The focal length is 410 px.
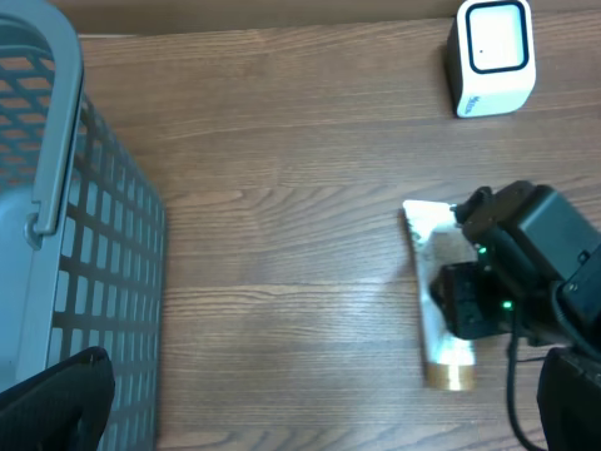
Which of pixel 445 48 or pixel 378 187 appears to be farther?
pixel 445 48

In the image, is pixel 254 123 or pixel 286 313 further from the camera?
pixel 254 123

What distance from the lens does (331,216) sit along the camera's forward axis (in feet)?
1.68

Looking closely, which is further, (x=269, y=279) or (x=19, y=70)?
(x=269, y=279)

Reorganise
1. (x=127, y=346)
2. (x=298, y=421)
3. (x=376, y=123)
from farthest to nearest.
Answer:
(x=376, y=123), (x=298, y=421), (x=127, y=346)

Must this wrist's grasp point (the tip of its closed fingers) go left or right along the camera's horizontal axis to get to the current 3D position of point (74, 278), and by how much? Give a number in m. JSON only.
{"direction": "left", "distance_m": 0.157}

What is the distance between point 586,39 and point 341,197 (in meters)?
0.42

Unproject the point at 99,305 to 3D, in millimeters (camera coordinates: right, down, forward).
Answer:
(-154, 61, 318)

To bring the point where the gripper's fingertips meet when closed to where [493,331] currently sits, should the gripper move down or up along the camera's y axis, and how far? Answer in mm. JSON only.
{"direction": "down", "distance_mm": 61}

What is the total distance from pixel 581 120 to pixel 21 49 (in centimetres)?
61.3

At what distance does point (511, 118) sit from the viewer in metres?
0.53

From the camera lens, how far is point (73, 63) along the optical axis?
0.26 m

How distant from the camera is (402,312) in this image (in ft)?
1.55

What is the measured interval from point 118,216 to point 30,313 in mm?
143

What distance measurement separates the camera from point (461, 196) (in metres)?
0.50

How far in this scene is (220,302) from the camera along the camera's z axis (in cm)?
49.5

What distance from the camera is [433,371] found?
0.44 metres

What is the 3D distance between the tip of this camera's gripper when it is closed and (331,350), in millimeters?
391

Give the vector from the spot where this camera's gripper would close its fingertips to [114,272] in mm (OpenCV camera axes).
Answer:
(-160, 6, 255)

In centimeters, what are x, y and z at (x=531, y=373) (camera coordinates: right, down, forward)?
(26.0, 16.7, 44.2)

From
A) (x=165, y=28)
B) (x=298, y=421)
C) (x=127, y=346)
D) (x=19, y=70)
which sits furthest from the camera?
(x=165, y=28)

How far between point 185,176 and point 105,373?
1.544ft

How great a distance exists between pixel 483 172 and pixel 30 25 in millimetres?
479

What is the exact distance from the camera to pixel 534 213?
0.802 feet

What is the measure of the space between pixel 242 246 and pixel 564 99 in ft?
1.54

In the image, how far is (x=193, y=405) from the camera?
1.531 ft

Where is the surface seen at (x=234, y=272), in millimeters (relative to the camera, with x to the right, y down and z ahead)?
(-80, 58, 504)
